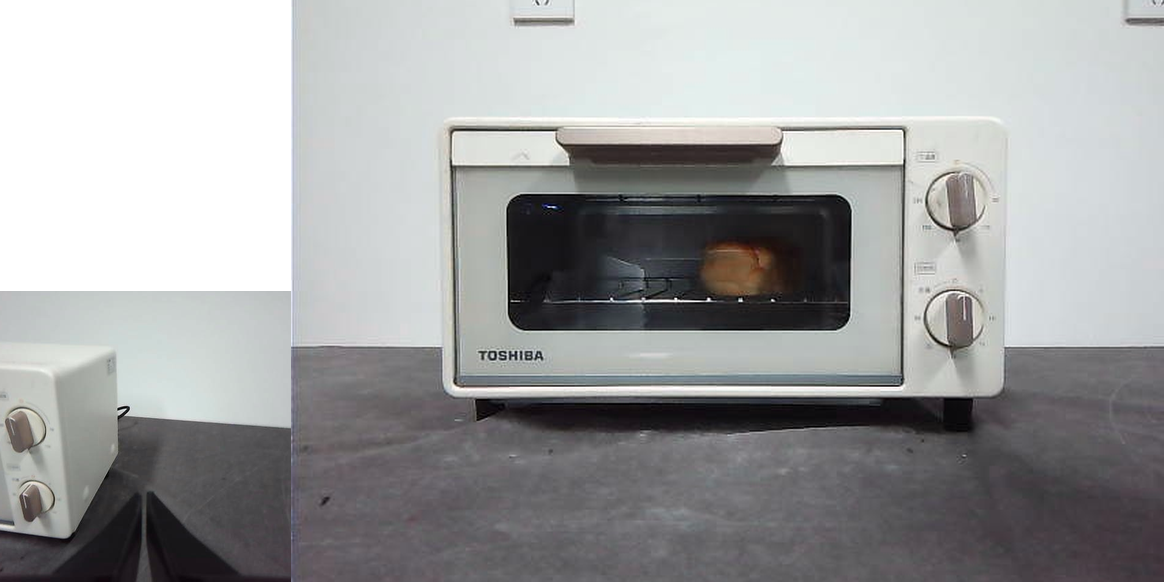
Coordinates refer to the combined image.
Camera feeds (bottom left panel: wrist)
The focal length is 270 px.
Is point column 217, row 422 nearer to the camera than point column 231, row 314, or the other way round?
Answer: point column 231, row 314
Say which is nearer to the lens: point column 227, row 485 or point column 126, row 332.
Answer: point column 227, row 485
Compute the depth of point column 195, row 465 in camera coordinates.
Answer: 20.1 inches
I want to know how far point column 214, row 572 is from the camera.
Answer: 2.6 inches
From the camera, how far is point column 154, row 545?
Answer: 3.9 inches
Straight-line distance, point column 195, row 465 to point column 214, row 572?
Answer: 17.8 inches
